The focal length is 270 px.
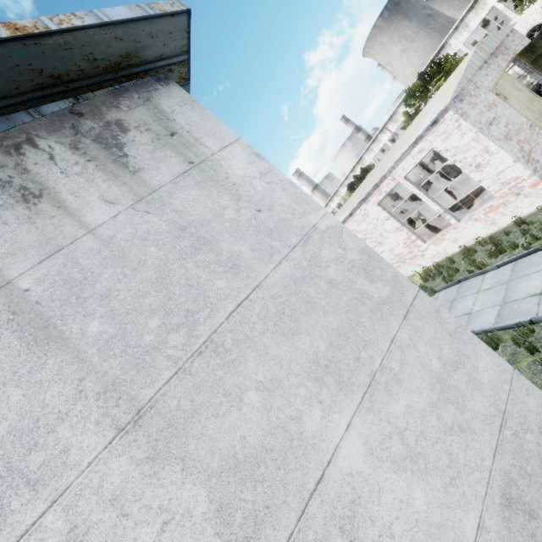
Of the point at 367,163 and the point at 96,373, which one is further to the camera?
the point at 367,163

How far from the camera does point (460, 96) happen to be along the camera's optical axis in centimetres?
1022

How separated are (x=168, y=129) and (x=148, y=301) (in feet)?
6.56

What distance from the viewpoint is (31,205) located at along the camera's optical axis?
231 cm

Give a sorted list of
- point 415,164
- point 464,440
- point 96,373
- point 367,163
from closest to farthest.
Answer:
point 96,373 < point 464,440 < point 415,164 < point 367,163

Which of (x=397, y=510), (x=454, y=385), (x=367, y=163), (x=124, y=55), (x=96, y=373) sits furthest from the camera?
(x=367, y=163)

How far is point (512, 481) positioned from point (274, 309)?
268 centimetres

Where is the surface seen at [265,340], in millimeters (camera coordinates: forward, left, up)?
(2385, 48, -607)

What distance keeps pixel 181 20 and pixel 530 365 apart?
28.4 ft

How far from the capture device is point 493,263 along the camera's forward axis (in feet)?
31.9

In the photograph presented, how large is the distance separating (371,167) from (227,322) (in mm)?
35867

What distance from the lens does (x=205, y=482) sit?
1.88 metres

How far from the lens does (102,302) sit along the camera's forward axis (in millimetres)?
2154

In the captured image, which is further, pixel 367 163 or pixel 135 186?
pixel 367 163

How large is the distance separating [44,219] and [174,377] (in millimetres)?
1722

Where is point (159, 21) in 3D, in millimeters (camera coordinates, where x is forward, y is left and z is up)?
(2898, 1191, 2667)

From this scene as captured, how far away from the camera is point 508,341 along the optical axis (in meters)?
6.71

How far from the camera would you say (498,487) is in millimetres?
2420

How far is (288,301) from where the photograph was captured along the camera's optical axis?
2588mm

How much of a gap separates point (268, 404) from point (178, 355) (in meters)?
0.83

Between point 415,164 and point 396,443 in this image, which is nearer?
point 396,443

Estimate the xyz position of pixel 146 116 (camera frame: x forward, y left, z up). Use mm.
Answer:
(3020, 1382, 1722)

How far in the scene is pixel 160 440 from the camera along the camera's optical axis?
1.91 m
